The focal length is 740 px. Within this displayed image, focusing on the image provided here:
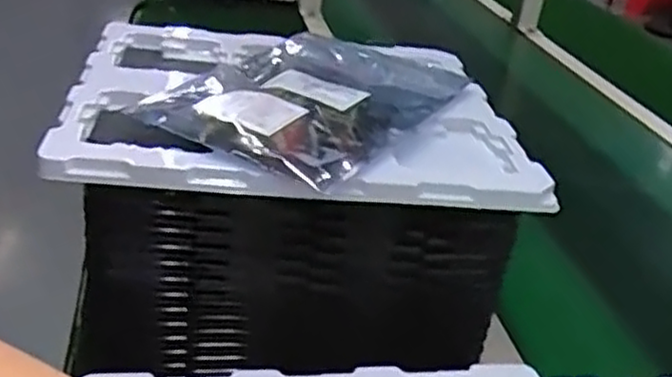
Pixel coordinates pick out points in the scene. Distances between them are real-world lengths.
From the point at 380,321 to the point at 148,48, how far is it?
29.9 centimetres

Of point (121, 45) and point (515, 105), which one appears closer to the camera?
point (121, 45)

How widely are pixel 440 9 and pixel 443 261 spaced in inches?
51.35

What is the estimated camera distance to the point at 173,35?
644 mm

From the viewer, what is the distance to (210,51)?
0.616 m

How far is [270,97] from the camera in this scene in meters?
0.491

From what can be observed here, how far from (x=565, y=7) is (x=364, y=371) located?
1.494m

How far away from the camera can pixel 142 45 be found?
62.3 cm

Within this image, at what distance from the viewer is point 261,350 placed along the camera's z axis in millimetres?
525

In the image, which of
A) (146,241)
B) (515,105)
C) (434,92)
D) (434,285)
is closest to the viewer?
(146,241)

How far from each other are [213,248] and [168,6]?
83.9 cm

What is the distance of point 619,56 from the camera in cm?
178.2

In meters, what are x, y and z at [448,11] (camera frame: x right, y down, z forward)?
(0.255, -0.400, 1.696)

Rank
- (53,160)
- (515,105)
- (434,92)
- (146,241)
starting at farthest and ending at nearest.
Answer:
(515,105)
(434,92)
(146,241)
(53,160)

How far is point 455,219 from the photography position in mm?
482

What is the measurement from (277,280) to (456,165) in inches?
5.81

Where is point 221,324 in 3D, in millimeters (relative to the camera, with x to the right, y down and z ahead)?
(-78, 93, 506)

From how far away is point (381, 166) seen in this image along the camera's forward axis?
1.564ft

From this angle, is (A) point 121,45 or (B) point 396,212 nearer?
(B) point 396,212

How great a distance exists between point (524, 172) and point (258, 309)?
201 millimetres

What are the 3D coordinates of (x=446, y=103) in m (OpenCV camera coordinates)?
(0.086, -0.066, 0.582)

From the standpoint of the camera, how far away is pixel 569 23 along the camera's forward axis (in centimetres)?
175.5

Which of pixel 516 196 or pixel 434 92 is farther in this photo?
pixel 434 92
